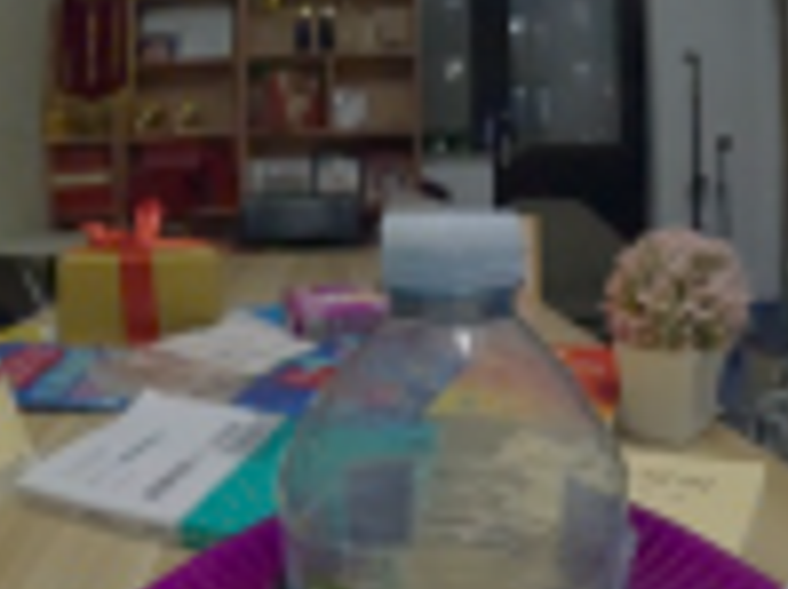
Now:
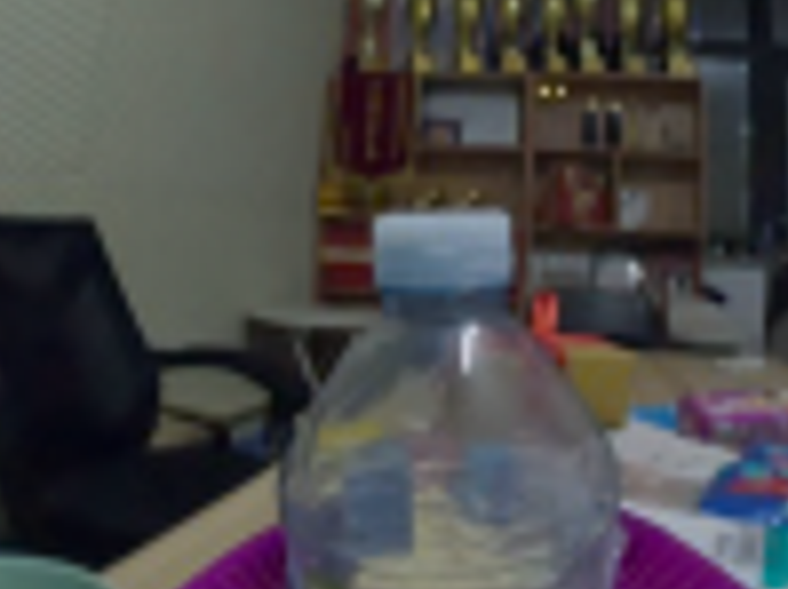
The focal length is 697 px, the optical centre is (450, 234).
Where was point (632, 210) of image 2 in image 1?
[348, 113]
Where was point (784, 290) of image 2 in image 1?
[507, 183]
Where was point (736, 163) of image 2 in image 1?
[455, 61]
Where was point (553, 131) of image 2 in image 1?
[266, 39]
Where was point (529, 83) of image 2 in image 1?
out of view
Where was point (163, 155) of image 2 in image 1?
out of view
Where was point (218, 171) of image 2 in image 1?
out of view
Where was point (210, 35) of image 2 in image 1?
out of view
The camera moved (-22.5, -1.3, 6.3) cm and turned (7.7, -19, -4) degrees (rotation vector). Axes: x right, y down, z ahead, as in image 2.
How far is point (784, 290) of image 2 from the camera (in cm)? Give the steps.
Match in image 1: (507, 183)
Lens distortion: too large to triangulate
Depth by eye ≈ 328.8 cm
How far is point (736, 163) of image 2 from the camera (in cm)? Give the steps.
Match in image 1: (455, 61)
Lens distortion: too large to triangulate
Depth by eye ≈ 334.6 cm
